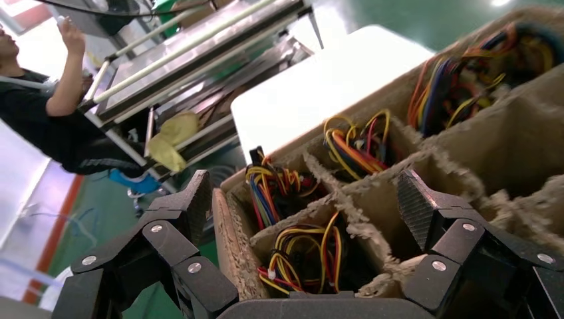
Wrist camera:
(1) Nearer to camera: the point at (x=269, y=159), or the point at (x=72, y=161)?
Solution: the point at (x=269, y=159)
(2) Nearer to camera: the point at (x=475, y=52), or the point at (x=385, y=56)?
Solution: the point at (x=475, y=52)
(3) Nearer to camera: the point at (x=472, y=71), or the point at (x=222, y=58)?
Solution: the point at (x=472, y=71)
(4) From where this photo was taken, how far away is the point at (x=277, y=104)? Measure in inches.
Solution: 37.3 in
(5) Between the point at (x=385, y=56) and the point at (x=475, y=52), how far is it? Measure in inches.
Solution: 25.0 in
